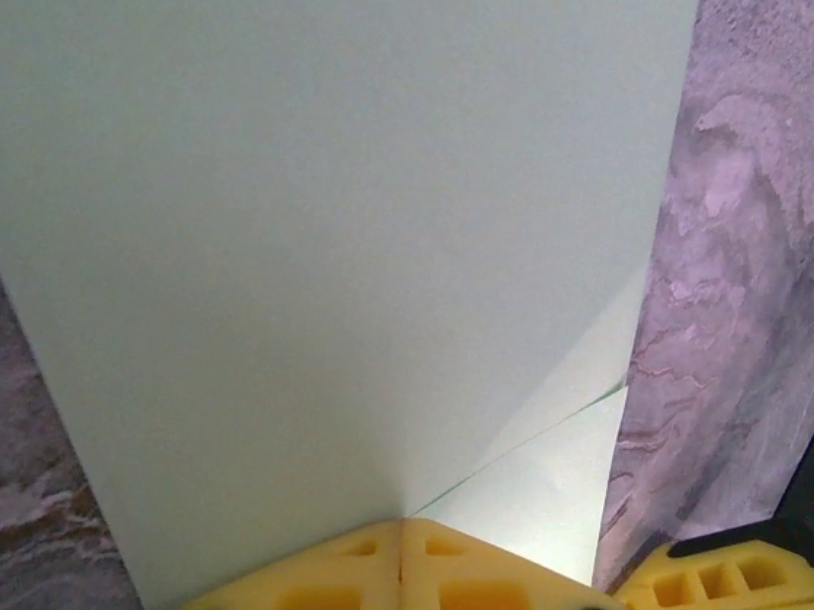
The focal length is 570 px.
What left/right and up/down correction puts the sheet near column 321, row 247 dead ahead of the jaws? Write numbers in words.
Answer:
Nine millimetres to the left, fifty-three millimetres up
